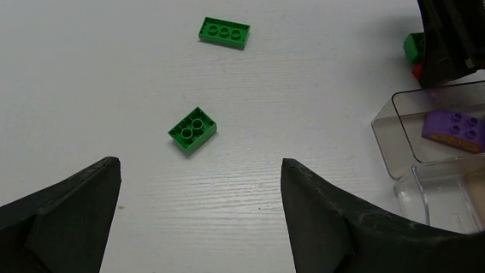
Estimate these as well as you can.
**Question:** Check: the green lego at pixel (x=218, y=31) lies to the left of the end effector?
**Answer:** nope

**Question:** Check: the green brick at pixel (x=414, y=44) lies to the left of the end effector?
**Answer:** nope

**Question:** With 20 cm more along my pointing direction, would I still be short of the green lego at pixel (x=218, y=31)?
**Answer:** yep

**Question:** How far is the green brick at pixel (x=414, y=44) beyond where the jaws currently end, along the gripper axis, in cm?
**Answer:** 25.9

